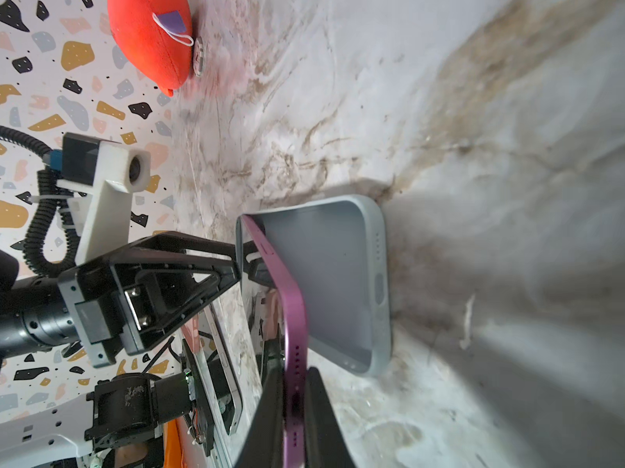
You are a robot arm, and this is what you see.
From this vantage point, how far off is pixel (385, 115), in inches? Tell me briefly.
In this image, the depth of pixel (385, 115) is roughly 4.2 in.
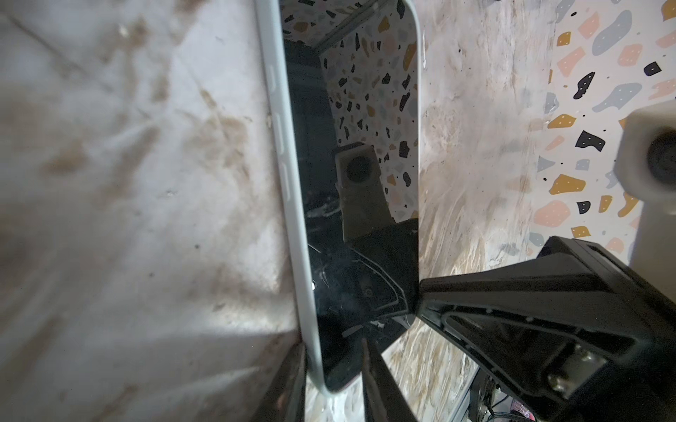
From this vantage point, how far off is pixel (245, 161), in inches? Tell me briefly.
In this image, the depth of pixel (245, 161) is roughly 2.9 in.
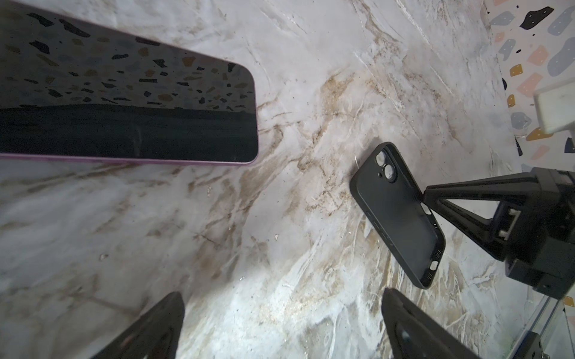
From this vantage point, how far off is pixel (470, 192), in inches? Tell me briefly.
In this image, the depth of pixel (470, 192) is roughly 7.5 in.
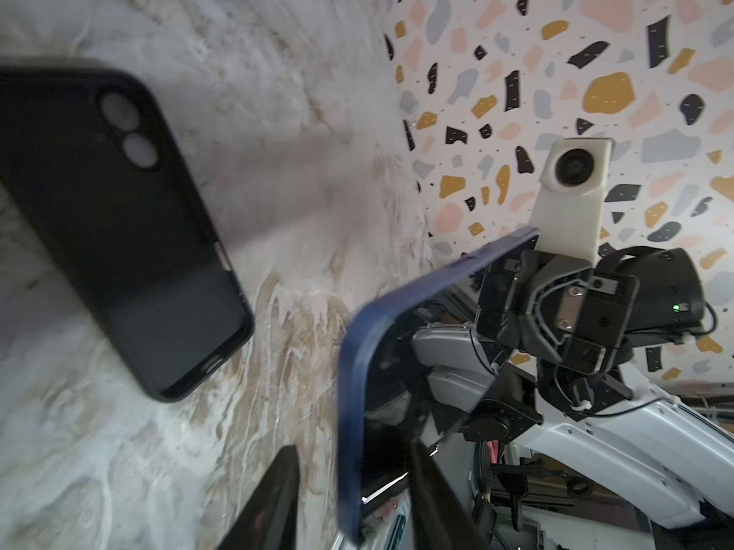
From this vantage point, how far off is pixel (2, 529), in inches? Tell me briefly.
In this image, the depth of pixel (2, 529) is roughly 4.1 in.
